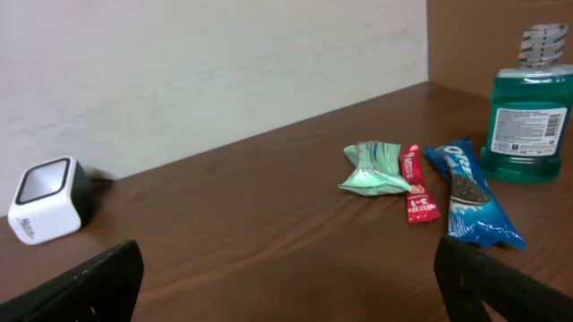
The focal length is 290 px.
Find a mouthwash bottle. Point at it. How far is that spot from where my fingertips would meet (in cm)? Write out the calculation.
Where the fingertips would meet: pixel (283, 266), depth ≈ 9.5 cm
Mouthwash bottle: pixel (527, 106), depth ≈ 30.5 cm
Ahead = object depth − fingertip depth = 30.5 − 9.5 = 21.0 cm
Right of the fingertips ≈ 25.9 cm
Down from the fingertips ≈ -9.1 cm
Total distance = √(ahead² + right² + down²) = √(21.0² + 25.9² + (-9.1)²) = 34.6 cm
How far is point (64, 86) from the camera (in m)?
0.49
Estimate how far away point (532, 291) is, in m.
0.06
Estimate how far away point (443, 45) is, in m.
0.62
